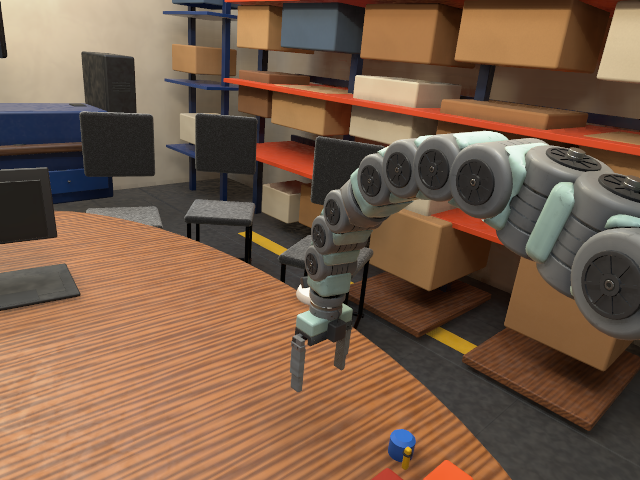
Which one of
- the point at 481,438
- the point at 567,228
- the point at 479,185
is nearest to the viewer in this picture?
the point at 567,228

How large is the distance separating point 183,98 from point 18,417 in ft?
16.62

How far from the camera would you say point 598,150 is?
235.5cm

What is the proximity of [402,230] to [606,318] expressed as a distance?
2644 mm

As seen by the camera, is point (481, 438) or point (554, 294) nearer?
point (481, 438)

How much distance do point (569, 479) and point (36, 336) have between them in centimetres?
212.6

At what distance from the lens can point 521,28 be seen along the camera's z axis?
251.6cm

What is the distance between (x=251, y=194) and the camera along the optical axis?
573.6 cm

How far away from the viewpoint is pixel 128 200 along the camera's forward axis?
5.12 metres

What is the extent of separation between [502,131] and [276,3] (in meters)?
2.24

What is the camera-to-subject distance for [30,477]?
37.01 inches

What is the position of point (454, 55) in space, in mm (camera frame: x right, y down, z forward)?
(855, -1173, 3089)

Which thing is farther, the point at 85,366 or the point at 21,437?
the point at 85,366

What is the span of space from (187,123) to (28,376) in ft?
13.78

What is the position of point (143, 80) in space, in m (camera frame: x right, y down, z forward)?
(-1.910, -1.726, 5.255)

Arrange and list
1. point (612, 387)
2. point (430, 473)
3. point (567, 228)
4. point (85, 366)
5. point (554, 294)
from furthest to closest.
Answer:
1. point (612, 387)
2. point (554, 294)
3. point (85, 366)
4. point (430, 473)
5. point (567, 228)

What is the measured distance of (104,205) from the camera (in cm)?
489.9

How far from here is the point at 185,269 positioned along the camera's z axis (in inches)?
73.52

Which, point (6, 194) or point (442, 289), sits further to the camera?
point (442, 289)

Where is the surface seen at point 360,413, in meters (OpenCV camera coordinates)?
(0.099, 0.426, 1.192)

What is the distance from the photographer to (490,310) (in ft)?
11.40

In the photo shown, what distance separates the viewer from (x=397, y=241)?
3.08 meters

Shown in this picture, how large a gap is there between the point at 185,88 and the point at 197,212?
9.239 feet
